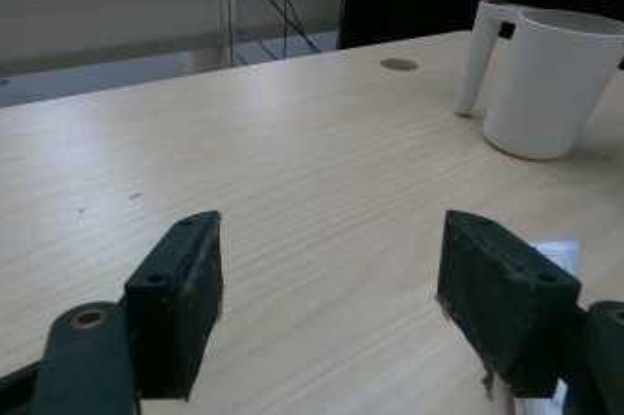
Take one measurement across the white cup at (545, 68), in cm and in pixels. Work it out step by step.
Physical span ≈ 11.8 cm
Edge pixels: (524, 158), (559, 12)
Span in the image = √((559 − 524)² + (158 − 12)²) = 150 px
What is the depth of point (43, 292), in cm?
19.3
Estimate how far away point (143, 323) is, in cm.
7.0
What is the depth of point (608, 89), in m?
0.463
